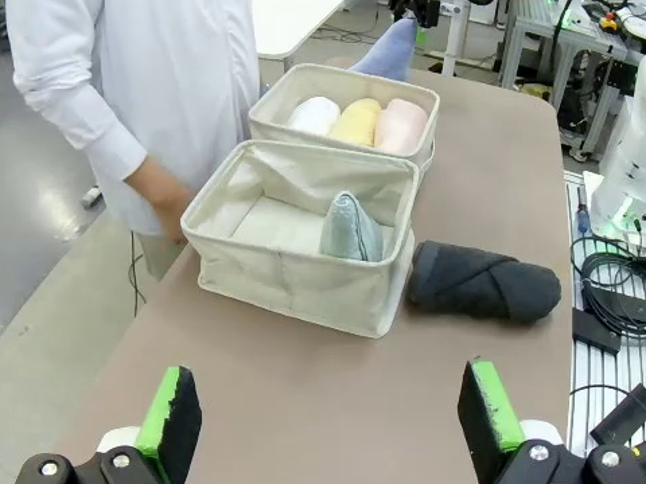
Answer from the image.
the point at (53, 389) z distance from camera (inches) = 57.3
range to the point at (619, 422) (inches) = 26.1
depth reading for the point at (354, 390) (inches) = 22.8
